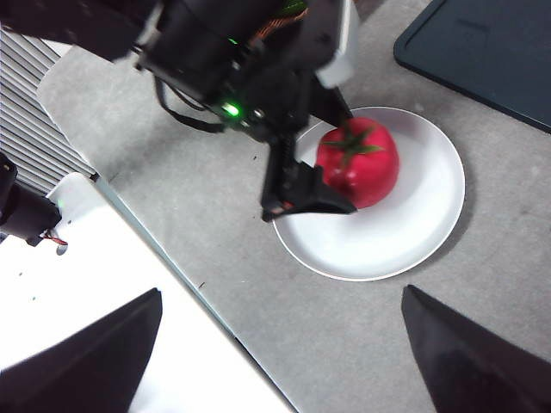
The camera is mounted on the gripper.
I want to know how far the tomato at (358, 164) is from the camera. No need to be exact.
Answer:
0.34 m.
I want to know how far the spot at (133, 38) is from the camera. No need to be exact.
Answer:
0.25 m.
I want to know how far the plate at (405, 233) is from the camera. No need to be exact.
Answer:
0.36 m.
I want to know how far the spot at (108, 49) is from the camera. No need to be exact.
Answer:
0.25 m.
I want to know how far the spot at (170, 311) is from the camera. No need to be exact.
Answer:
0.42 m.
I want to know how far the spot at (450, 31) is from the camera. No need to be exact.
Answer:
0.43 m.
